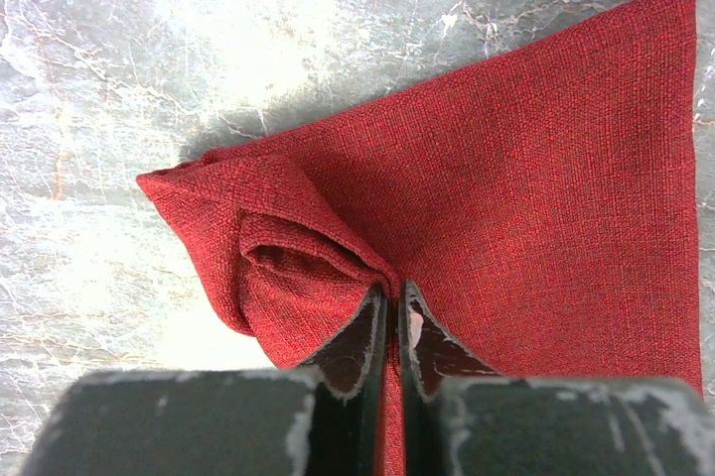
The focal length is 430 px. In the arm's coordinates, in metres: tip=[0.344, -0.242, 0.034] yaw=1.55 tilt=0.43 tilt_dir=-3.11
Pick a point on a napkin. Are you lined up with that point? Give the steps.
Napkin: pixel (566, 178)
Where the gripper would land: (394, 269)
Offset right in the image: about 0.058 m
Offset up in the image: about 0.037 m
Image right, in the arm's axes = (cos(yaw), sin(yaw)) = (cos(1.55), sin(1.55)) = (0.021, 1.000)
Image up, in the arm's axes = (-sin(yaw), cos(yaw)) = (-1.000, 0.021)
Move = offset right * image right + offset up * image up = 0.058 * (0.021, 1.000) + 0.037 * (-1.000, 0.021) = (-0.036, 0.059) m
Goal = tip + move = (0.344, -0.242) + (-0.036, 0.059) = (0.308, -0.183) m
Distance to move = sqrt((-0.036)^2 + 0.059^2) = 0.069 m
Lined up (within 0.02 m)? 0.069 >= 0.02, so no
